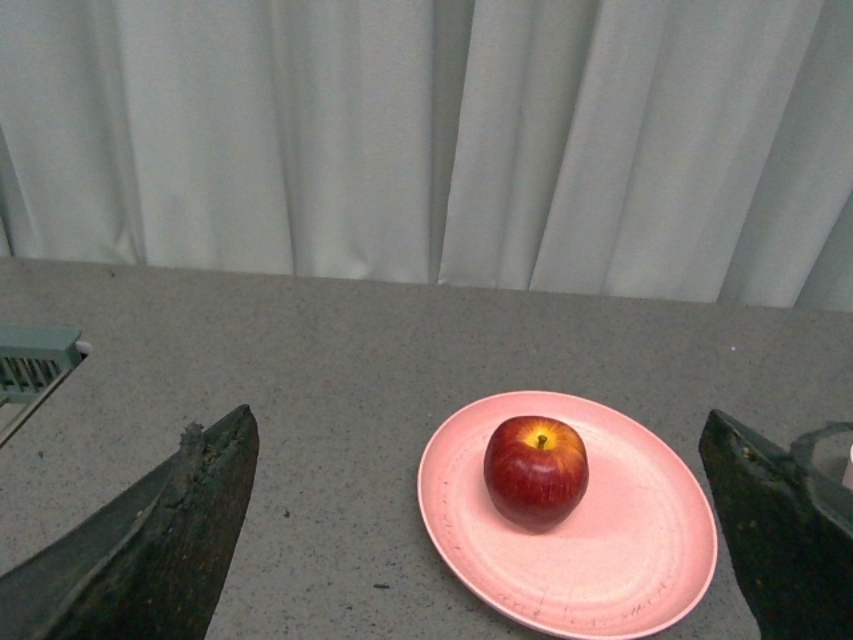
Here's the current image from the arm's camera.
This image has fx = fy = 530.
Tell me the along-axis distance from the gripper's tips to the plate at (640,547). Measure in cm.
18.3 cm
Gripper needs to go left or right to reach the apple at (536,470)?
Right
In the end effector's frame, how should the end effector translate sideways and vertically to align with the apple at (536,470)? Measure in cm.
Right 6.8 cm, then down 20.5 cm
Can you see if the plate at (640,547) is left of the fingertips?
No
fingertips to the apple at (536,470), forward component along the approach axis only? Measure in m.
0.194 m
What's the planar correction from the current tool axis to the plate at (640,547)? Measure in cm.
Right 15.2 cm, then down 27.5 cm
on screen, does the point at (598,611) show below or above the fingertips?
Below
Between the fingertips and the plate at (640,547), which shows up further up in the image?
The fingertips
